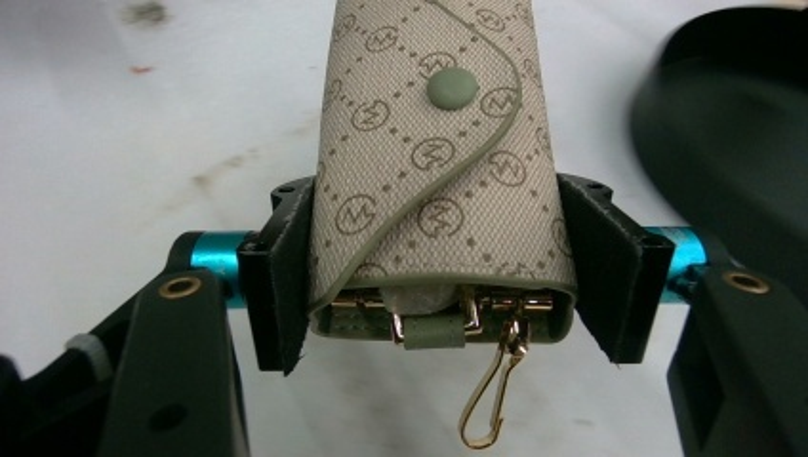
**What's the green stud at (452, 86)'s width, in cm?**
1.1 centimetres

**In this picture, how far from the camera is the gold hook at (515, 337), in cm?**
8.9 centimetres

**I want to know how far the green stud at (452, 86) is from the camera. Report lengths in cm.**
9.2 centimetres

